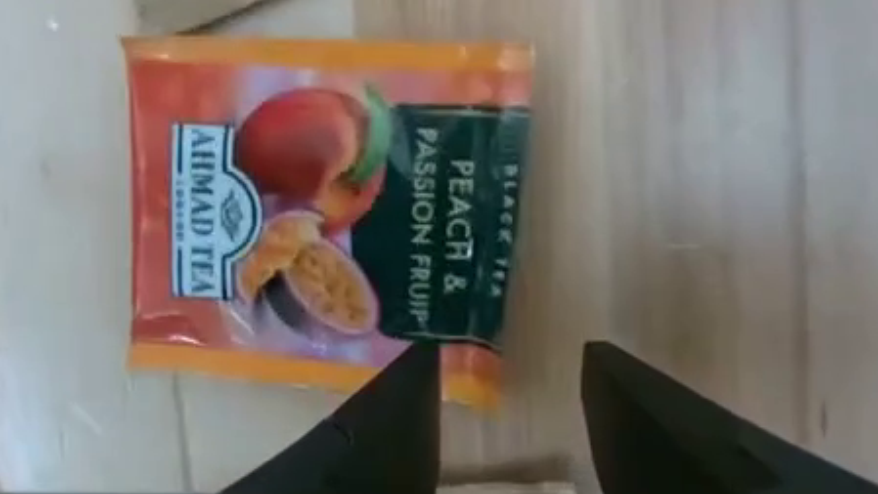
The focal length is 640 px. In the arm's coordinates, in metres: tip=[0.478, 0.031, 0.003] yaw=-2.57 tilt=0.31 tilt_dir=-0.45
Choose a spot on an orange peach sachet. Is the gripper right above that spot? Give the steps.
Orange peach sachet: pixel (321, 202)
Where the gripper would land: (518, 347)
Gap right in the picture ≈ -0.035 m
Gap up in the picture ≈ 0.026 m
Picture right, in the arm's axes = (cos(yaw), sin(yaw)) = (cos(-2.57), sin(-2.57)) = (-0.841, -0.541)
Picture up, in the arm's axes = (-sin(yaw), cos(yaw)) = (0.541, -0.841)
Move = gap right × picture right + gap up × picture up = -0.035 × (-0.841, -0.541) + 0.026 × (0.541, -0.841) = (0.044, -0.003) m
Target = tip + move = (0.478, 0.031) + (0.044, -0.003) = (0.522, 0.028) m
Distance to move = √(0.044² + (-0.003)²) = 0.044 m
Lined up (within 0.02 m)? 0.044 ≥ 0.02, so no
